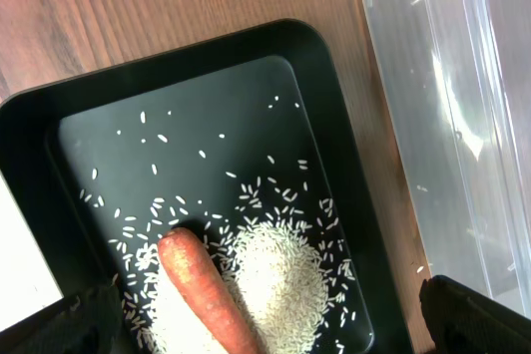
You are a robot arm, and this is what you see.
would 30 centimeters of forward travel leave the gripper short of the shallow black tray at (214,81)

no

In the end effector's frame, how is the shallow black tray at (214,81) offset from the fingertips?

left by 3.6 centimeters, up by 3.6 centimeters, forward by 15.2 centimeters

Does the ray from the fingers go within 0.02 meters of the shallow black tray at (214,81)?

no

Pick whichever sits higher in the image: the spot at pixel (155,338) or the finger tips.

the finger tips

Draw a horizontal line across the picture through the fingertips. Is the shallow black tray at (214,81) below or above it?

above

